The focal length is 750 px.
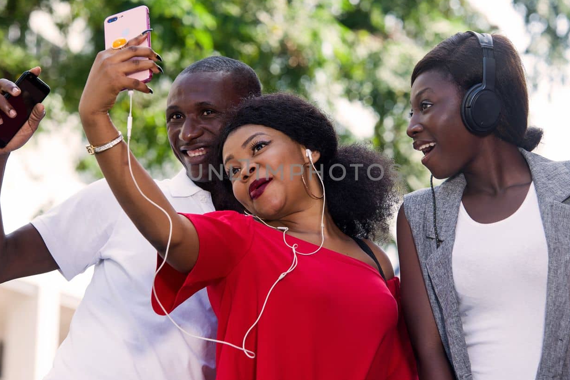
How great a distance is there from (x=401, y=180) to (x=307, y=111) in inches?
29.0

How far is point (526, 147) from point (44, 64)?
6946 millimetres

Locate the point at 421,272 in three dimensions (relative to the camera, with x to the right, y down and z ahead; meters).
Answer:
(0.52, 0.31, 2.86)

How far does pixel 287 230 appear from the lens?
2.73 metres

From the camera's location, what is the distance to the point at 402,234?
3.01m

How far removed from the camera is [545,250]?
264 cm

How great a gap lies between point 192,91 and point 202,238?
43.5 inches

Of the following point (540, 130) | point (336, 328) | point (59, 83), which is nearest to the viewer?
point (336, 328)

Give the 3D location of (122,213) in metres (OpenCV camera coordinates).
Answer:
(-0.65, 0.09, 3.02)

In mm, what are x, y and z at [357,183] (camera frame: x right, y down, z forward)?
(306, -27, 3148)

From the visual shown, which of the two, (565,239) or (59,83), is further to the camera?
(59,83)

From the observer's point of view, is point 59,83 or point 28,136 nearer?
point 28,136

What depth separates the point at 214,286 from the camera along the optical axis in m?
2.56

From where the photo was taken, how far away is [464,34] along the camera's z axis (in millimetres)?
2988

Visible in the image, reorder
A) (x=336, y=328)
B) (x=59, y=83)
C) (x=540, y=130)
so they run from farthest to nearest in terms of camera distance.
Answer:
(x=59, y=83), (x=540, y=130), (x=336, y=328)

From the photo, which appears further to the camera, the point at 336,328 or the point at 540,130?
the point at 540,130

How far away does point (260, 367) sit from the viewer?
7.97ft

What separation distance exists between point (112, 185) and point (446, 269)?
4.19 feet

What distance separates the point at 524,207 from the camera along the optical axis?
9.06 ft

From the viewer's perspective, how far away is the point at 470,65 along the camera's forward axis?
113 inches

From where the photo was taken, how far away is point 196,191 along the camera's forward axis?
3.18 meters

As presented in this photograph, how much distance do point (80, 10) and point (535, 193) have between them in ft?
22.6

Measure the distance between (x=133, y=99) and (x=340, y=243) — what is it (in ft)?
18.2
